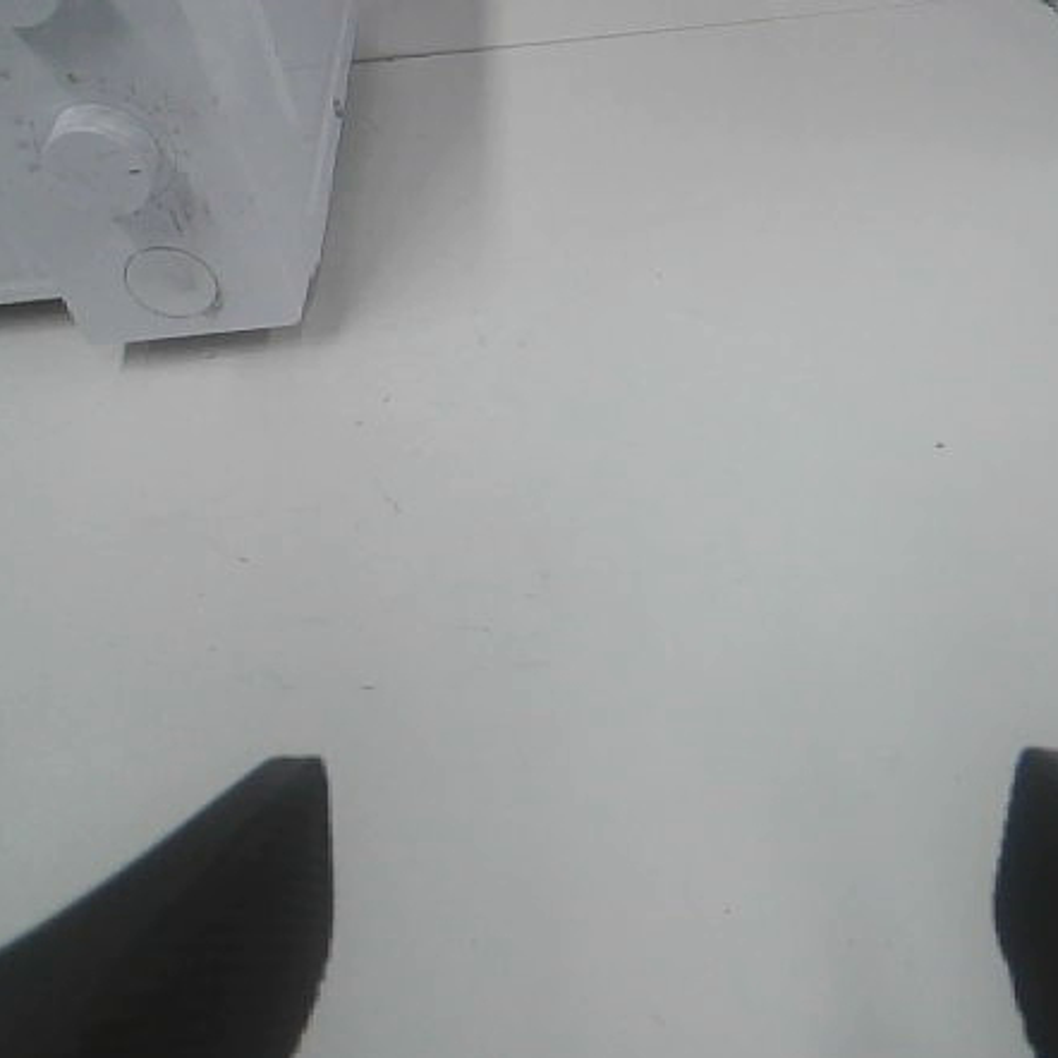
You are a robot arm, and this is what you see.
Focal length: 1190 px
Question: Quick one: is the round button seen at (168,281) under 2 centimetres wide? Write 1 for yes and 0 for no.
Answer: 0

